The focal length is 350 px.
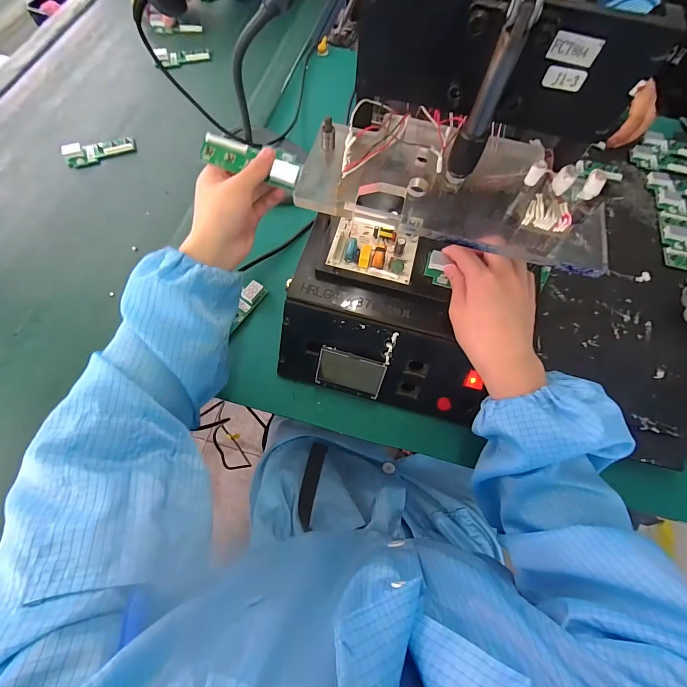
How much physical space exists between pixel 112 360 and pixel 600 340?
522mm

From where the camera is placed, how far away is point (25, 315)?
43.0cm

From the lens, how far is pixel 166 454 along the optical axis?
290 millimetres

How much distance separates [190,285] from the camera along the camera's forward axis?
0.957ft

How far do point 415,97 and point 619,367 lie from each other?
0.379 m

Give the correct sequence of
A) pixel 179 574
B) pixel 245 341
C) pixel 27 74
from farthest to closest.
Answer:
pixel 27 74 → pixel 245 341 → pixel 179 574

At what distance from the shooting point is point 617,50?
0.743 feet

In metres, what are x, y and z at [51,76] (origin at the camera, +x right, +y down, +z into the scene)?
(-0.500, -0.458, 0.599)

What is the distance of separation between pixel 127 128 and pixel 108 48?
218mm

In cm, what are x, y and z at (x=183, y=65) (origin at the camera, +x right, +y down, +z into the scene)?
(-28.7, -49.8, 62.5)

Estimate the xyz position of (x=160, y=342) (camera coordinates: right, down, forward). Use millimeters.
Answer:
(-151, -1, 287)

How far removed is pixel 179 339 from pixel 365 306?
0.176 metres

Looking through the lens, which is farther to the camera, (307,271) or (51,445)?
(307,271)

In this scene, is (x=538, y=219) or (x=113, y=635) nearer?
(x=113, y=635)

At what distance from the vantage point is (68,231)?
48.5 centimetres

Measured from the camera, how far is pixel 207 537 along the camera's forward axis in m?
0.281

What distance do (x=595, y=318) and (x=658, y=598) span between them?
0.316 meters

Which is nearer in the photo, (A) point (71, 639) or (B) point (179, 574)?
(A) point (71, 639)

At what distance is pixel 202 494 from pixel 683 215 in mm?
726

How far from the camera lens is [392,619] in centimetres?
19.4

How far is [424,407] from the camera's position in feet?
1.291

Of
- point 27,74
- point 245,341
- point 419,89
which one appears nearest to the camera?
point 419,89

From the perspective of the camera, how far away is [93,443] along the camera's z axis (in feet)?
0.848
